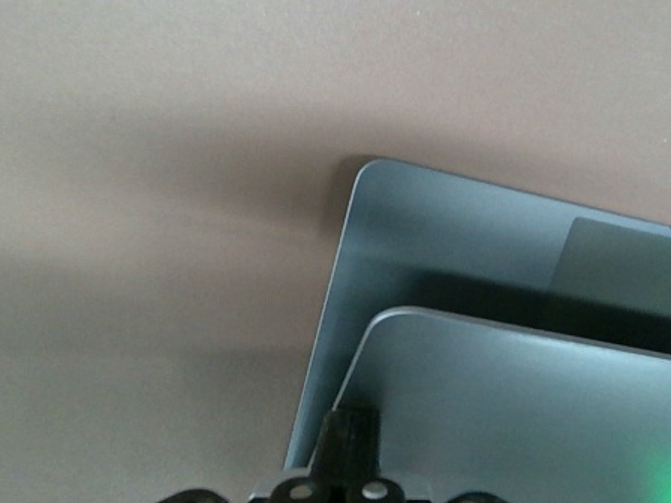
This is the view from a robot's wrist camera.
From this vantage point, how far off is the point at [59, 243], in mm? Tell me briefly.
Answer: Around 209 millimeters.
Depth to the lid at [578, 448], please. Answer in mm. Answer in a sentence.
Answer: The lid at [578, 448] sits about 185 millimeters away.
camera to the point at [348, 316] distance pls
Answer in mm. Answer in a sentence.
Answer: The camera is 221 millimeters from the point at [348, 316].
Kindly provide the distance between the point at [348, 316] and the lid at [578, 448]. Answer in mm. Tell me briefly.
Answer: Around 92 millimeters.
Estimate depth: the point at [518, 26]. Answer in mm. Tell me briefly.
Answer: Somewhere near 189 millimeters.
